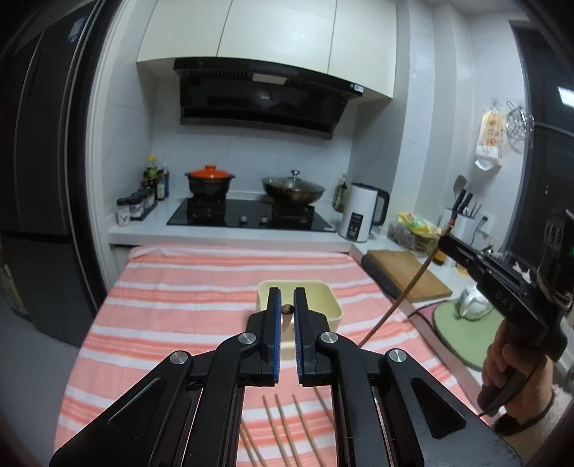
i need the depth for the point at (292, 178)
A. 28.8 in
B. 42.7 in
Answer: B
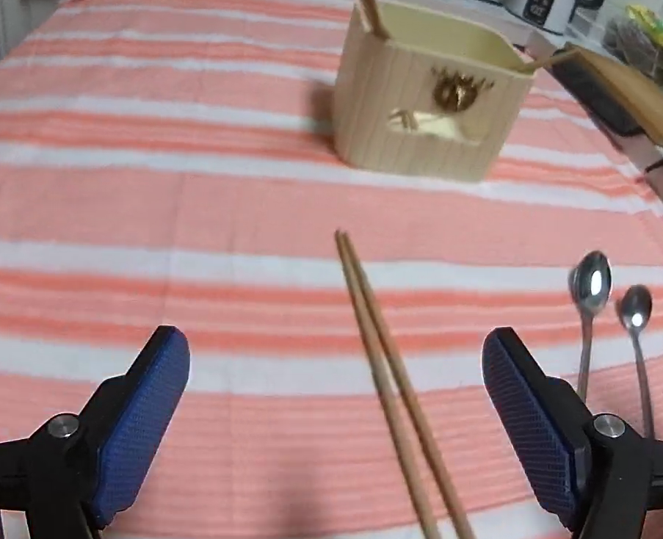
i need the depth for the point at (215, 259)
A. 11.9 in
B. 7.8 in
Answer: A
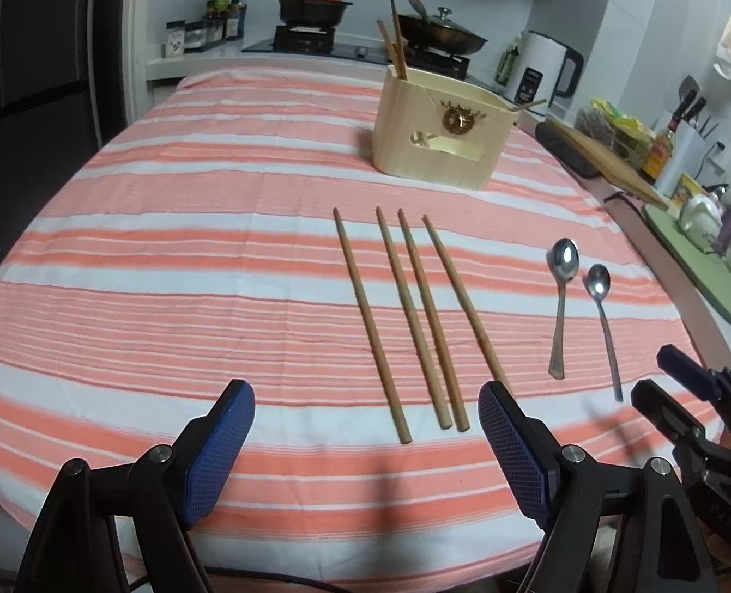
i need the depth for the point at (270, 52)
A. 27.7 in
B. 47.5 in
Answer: A
